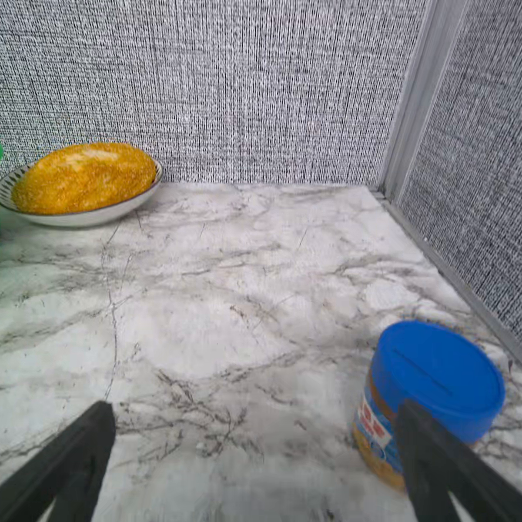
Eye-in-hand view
Operator: Which way, leftward or rightward in the camera's view, must the blue-lidded jar be slid to knock into the yellow loaf?
A) rightward
B) leftward
Robot: B
Operator: To widen the gap between the blue-lidded jar and the yellow loaf by moving only the yellow loaf, should it be shoved left or right in the image?
A) right
B) left
Robot: B
Operator: Is `depth(the yellow loaf) - depth(the blue-lidded jar)` negative or positive?
A) negative
B) positive
Robot: B
